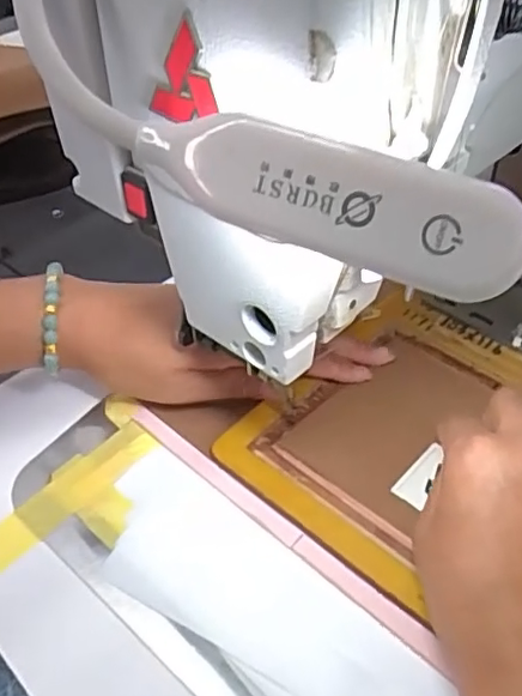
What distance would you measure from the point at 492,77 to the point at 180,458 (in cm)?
23.2

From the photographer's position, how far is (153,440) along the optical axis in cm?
36.7

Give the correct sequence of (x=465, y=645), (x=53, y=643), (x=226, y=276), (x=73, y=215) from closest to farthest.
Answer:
(x=465, y=645), (x=226, y=276), (x=53, y=643), (x=73, y=215)

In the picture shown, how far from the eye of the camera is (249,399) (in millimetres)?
381

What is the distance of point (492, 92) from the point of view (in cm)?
26.2

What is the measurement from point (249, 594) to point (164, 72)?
21.8 centimetres

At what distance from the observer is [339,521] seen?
324 millimetres

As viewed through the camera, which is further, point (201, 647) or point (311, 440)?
point (311, 440)

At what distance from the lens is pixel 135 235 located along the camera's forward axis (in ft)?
2.095

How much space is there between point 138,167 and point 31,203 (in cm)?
37.9

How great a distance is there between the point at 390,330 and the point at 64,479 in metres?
0.214

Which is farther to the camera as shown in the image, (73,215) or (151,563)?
(73,215)

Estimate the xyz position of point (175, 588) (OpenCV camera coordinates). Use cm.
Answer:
(-3.9, 11.0, 30.4)

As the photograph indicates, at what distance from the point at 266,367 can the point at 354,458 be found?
0.315ft

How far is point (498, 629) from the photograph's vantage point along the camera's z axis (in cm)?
23.5

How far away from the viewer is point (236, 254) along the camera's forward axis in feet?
0.843

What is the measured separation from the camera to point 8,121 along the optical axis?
1.884ft

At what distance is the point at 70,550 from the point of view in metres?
0.322

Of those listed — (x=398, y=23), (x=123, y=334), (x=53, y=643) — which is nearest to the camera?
(x=398, y=23)

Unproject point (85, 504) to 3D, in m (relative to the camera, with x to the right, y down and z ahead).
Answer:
(-0.089, 0.080, 0.339)

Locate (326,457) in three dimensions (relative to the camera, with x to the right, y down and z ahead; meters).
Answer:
(0.035, 0.058, 0.353)

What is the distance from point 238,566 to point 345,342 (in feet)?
0.462

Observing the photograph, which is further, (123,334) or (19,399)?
(19,399)
